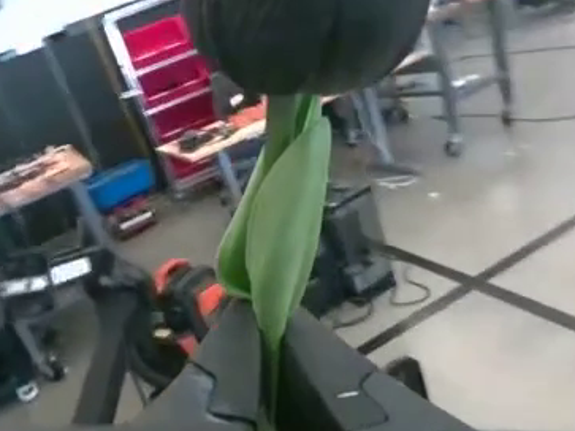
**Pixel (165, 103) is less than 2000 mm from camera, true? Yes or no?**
no

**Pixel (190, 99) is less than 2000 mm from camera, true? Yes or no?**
no

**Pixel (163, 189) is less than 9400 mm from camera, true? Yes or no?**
yes

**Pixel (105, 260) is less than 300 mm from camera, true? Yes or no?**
no

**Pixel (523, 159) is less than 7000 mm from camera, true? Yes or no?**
yes

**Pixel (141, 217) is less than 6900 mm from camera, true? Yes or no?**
yes

